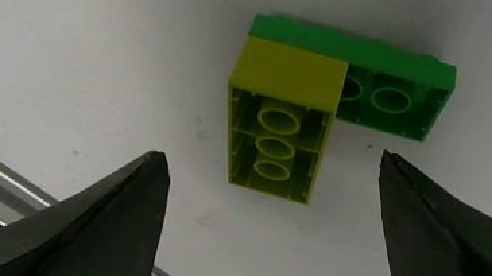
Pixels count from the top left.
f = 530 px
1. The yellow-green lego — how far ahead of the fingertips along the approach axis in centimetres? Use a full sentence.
Along the gripper's pointing direction, the yellow-green lego lies ahead of the fingertips by 1.9 cm.
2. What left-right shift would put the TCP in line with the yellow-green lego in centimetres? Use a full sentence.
Measured sideways from the fingers, the position of the yellow-green lego is 0.3 cm right.
